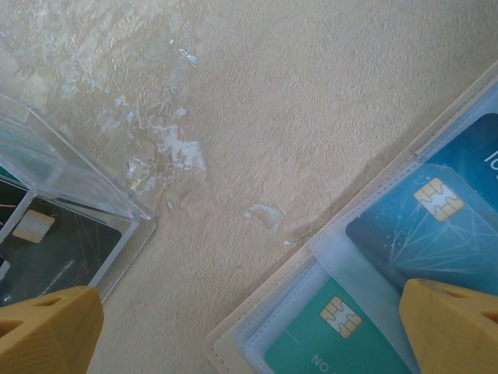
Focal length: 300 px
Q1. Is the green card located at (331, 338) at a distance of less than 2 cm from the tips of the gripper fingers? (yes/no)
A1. No

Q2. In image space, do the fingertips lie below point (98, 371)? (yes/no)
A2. No

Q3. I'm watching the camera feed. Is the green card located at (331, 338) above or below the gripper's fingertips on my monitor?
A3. Below

